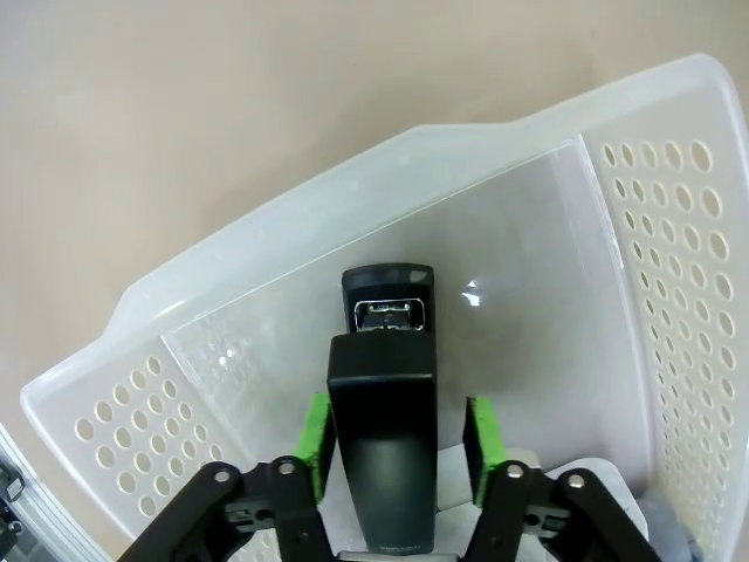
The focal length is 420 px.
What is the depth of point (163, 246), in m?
0.16
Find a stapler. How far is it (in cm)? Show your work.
Location: (385, 388)
Edges: (332, 408), (437, 408)
Size in the image = 437 - 332 = 105 px
Actual size ≈ 2.8 cm
Depth = focal length × actual size / size in the image = 420 × 2.8 / 105 = 11.2 cm
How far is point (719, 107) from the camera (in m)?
0.12
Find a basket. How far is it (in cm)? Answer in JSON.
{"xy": [352, 189], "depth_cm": 15.0}
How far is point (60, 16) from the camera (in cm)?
13.1
